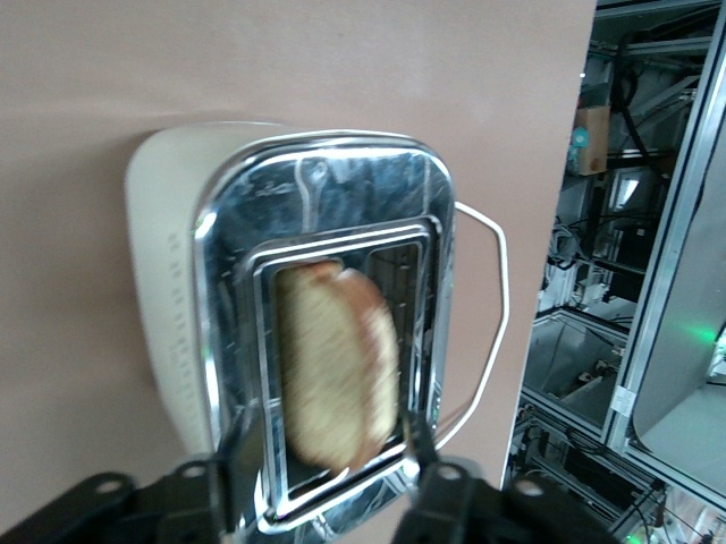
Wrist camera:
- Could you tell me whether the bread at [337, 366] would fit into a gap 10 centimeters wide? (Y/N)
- Y
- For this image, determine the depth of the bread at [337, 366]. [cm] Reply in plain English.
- The range from the camera to the bread at [337, 366] is 20.7 centimeters.
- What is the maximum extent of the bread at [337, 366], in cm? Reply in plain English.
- In real life, the bread at [337, 366] is about 10.7 centimeters long.
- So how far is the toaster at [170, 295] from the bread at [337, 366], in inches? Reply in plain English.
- In the real scene, the toaster at [170, 295] and the bread at [337, 366] are separated by 3.6 inches, point to point.
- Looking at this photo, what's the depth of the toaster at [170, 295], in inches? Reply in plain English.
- The toaster at [170, 295] sits 8.5 inches from the camera.
